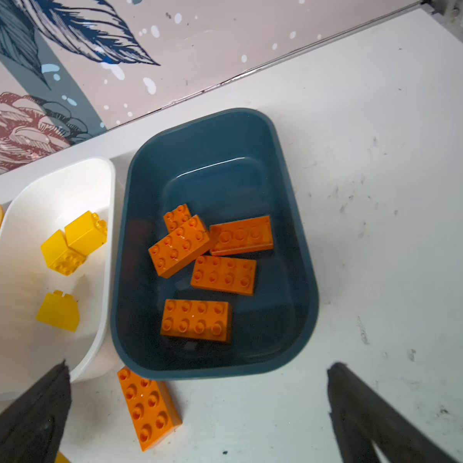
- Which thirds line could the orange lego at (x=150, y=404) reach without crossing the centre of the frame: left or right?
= left
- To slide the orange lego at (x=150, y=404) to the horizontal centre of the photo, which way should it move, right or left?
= right
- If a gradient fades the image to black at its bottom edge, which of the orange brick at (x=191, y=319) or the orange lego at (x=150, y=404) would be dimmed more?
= the orange lego
